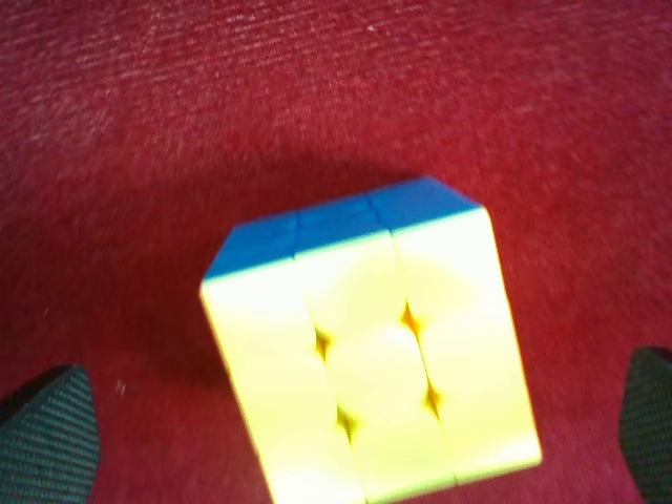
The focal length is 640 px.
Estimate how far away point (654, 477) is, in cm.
11.0
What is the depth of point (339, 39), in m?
0.16
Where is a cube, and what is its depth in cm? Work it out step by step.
Location: (358, 310)
Edges: (232, 384), (510, 313)
Size in pixels = sqrt((510 - 232)^2 + (384 - 313)^2) = 287 px
Real size ≈ 5.5 cm
Distance from the camera = focal length * real size / size in pixels = 640 * 5.5 / 287 = 12.3 cm
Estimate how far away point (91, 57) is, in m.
0.16
